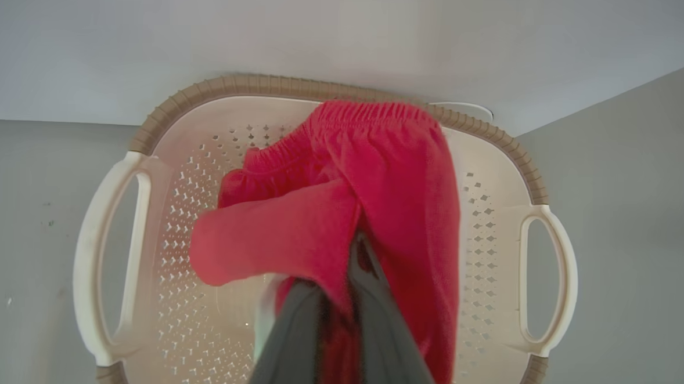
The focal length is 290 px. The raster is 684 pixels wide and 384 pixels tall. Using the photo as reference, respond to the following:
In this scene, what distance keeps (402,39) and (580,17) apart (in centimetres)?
8.9

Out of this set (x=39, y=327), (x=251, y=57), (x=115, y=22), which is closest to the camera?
(x=115, y=22)

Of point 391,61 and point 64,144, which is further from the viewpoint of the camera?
point 64,144

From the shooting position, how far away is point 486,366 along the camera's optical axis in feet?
0.680

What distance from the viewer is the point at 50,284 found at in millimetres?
261

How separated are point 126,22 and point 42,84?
0.113m

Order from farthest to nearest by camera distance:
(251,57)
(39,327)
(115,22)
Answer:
(39,327)
(251,57)
(115,22)

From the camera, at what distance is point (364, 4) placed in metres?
0.126

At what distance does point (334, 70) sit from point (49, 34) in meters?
0.151

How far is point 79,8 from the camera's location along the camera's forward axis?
0.381 ft

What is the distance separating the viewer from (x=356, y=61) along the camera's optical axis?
0.172 metres

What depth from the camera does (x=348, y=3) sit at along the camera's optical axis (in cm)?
12.5

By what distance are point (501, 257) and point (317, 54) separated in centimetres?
20.1

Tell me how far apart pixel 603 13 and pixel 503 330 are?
0.209m

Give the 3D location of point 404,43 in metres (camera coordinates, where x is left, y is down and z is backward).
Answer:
(-0.035, -0.083, -0.156)

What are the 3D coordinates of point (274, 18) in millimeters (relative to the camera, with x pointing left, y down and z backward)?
(32, -83, -132)

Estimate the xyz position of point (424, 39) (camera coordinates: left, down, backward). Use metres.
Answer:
(-0.046, -0.084, -0.152)

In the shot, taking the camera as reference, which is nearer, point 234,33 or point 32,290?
point 234,33

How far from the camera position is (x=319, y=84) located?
0.632 feet

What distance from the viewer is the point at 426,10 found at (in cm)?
13.0

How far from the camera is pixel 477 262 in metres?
0.235

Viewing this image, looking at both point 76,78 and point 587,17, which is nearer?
point 587,17

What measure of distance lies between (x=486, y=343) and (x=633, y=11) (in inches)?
8.93
